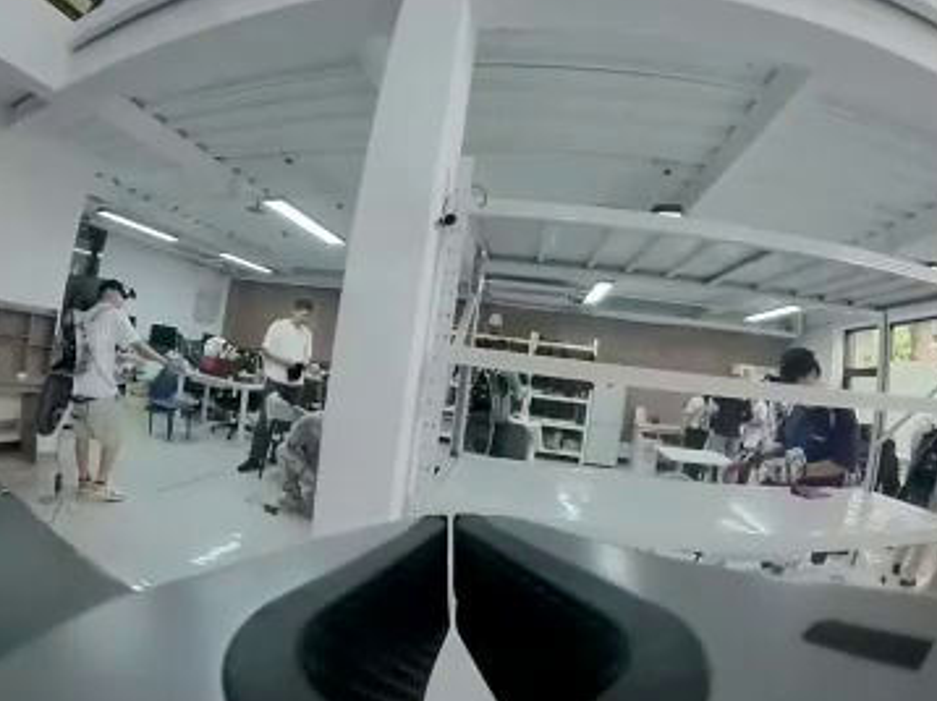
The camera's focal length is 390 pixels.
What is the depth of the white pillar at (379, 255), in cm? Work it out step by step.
True size: about 23.3 cm
Opposite edges: (349, 251), (435, 263)
Size in pixels = sqrt((435 - 349)^2 + (263 - 251)^2) = 87 px
Depth = focal length * true size / size in pixels = 390 * 23.3 / 87 = 104.4 cm
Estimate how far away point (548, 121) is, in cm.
218.7
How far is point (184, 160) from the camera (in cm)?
288.2
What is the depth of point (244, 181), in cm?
354.7
